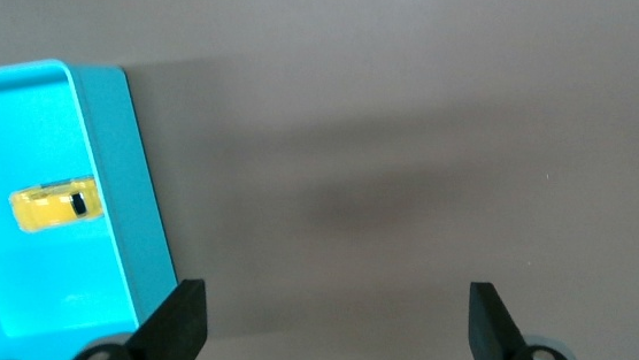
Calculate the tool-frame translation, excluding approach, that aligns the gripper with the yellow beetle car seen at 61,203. 30.2 centimetres left; 4.6 centimetres down.
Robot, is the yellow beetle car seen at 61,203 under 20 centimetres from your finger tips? No.
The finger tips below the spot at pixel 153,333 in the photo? No.
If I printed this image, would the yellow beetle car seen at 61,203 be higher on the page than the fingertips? Yes.
